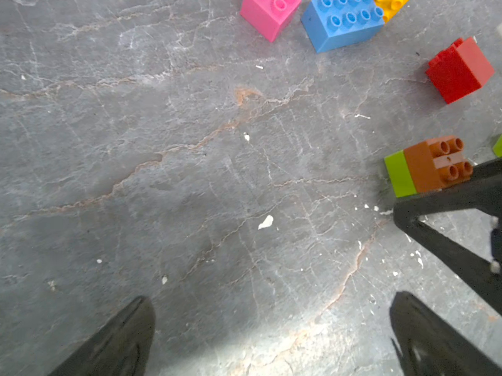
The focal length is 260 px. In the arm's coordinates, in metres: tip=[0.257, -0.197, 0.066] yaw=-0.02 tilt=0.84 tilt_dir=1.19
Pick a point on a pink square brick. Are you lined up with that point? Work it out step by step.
Pink square brick: pixel (271, 3)
Going straight down, the gripper lands at: (230, 290)
Error right in the image ≈ 0.014 m
Error up in the image ≈ 0.176 m
Image right, in the arm's axes = (cos(yaw), sin(yaw)) = (cos(-0.02), sin(-0.02)) = (1.000, -0.020)
Image up, in the arm's axes = (-sin(yaw), cos(yaw)) = (0.020, 1.000)
Move = error right × image right + error up × image up = 0.014 × (1.000, -0.020) + 0.176 × (0.020, 1.000) = (0.018, 0.176) m
New position = tip + move = (0.257, -0.197) + (0.018, 0.176) = (0.275, -0.021) m
Distance to move = √(0.018² + 0.176²) = 0.177 m
Lined up (within 0.02 m)? 0.177 ≥ 0.02, so no
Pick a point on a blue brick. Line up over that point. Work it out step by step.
Blue brick: pixel (343, 19)
Going straight down, the gripper lands at: (230, 290)
Error right in the image ≈ 0.073 m
Error up in the image ≈ 0.183 m
Image right, in the arm's axes = (cos(yaw), sin(yaw)) = (cos(-0.02), sin(-0.02)) = (1.000, -0.020)
Image up, in the arm's axes = (-sin(yaw), cos(yaw)) = (0.020, 1.000)
Move = error right × image right + error up × image up = 0.073 × (1.000, -0.020) + 0.183 × (0.020, 1.000) = (0.077, 0.182) m
New position = tip + move = (0.257, -0.197) + (0.077, 0.182) = (0.334, -0.015) m
Distance to move = √(0.077² + 0.182²) = 0.198 m
Already lined up (within 0.02 m)? 0.198 ≥ 0.02, so no
